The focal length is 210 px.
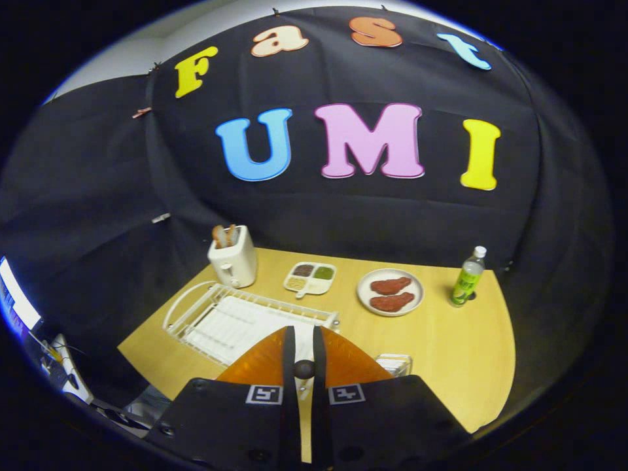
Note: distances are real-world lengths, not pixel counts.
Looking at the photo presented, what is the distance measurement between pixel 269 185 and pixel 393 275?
0.578 m

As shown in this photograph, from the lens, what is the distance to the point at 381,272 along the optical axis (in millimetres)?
643

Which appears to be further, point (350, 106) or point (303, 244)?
point (303, 244)

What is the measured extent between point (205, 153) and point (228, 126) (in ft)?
0.589

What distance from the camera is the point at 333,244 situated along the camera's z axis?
0.849 metres

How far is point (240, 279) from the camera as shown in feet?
2.139

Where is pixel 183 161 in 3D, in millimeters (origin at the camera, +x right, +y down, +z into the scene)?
(-611, -409, 824)

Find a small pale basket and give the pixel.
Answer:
(394, 363)

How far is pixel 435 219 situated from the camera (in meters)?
0.685

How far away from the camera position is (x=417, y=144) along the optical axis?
0.581 metres

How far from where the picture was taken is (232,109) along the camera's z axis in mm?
648

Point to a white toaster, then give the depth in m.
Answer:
(234, 261), 0.618 m

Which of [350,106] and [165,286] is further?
[165,286]

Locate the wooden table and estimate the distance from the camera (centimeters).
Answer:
[458,346], 35.8 centimeters

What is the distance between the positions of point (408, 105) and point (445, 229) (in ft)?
1.690

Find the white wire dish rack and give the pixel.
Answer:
(222, 320)

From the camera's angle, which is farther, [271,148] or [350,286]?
[271,148]

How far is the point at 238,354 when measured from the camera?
416 millimetres

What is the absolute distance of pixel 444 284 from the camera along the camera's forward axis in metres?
0.569

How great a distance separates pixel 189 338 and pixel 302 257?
1.710 feet

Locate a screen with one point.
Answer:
(16,298)

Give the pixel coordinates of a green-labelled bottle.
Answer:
(467, 278)

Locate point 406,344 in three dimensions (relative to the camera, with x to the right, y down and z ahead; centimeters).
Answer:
(22.0, 28.8, 40.6)
